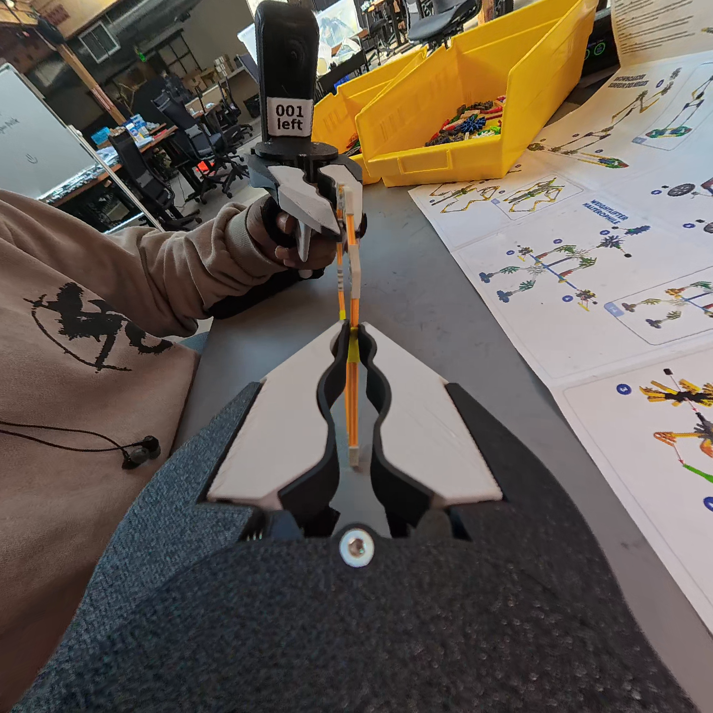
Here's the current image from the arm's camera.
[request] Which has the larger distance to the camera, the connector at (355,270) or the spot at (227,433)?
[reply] the connector at (355,270)
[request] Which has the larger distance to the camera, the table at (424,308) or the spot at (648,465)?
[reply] the table at (424,308)
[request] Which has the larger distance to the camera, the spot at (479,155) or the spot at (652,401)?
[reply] the spot at (479,155)
